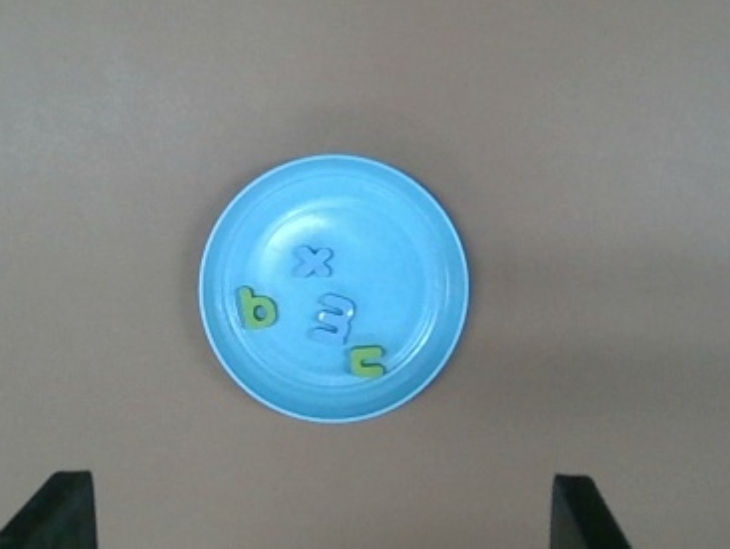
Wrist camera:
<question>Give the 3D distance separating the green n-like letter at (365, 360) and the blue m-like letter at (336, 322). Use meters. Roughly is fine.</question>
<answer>roughly 0.04 meters</answer>
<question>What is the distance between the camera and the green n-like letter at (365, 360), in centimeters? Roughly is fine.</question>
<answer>The depth is 60 centimeters.</answer>
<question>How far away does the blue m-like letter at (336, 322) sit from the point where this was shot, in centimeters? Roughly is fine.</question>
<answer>That's 60 centimeters.</answer>
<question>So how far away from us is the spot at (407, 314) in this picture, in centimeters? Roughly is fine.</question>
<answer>Depth: 60 centimeters.</answer>
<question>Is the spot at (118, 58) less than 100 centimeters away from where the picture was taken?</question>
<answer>yes</answer>
